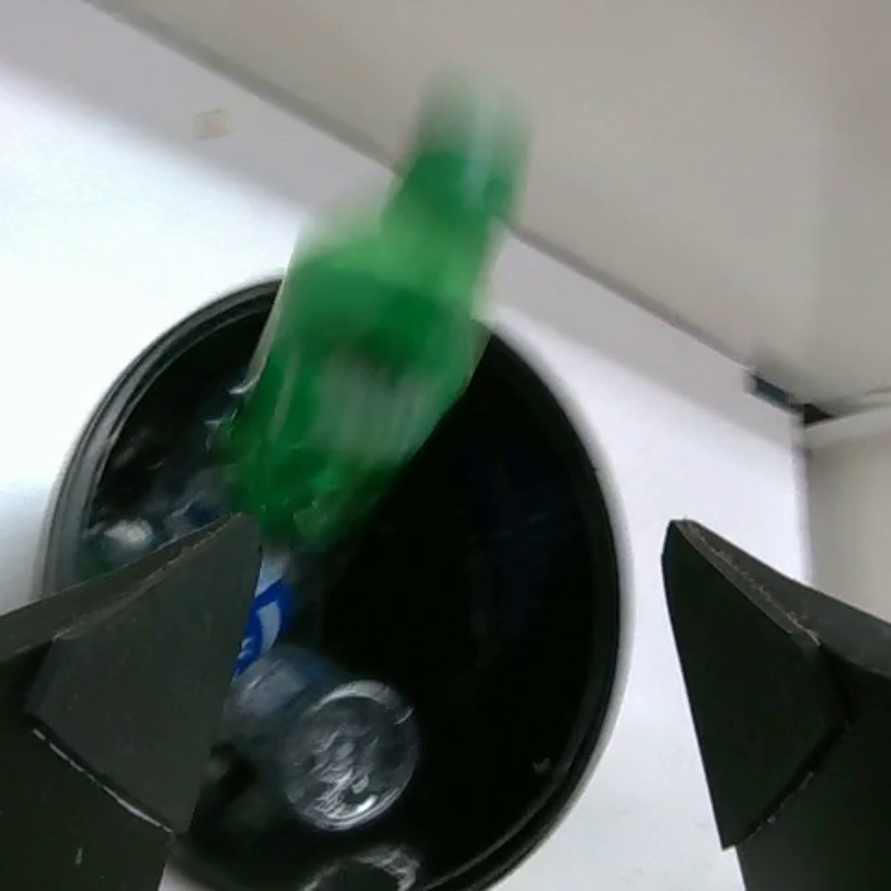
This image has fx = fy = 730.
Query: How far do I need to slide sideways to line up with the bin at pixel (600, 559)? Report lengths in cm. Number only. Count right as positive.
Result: 6.0
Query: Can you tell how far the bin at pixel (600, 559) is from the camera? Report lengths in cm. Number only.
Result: 34.5
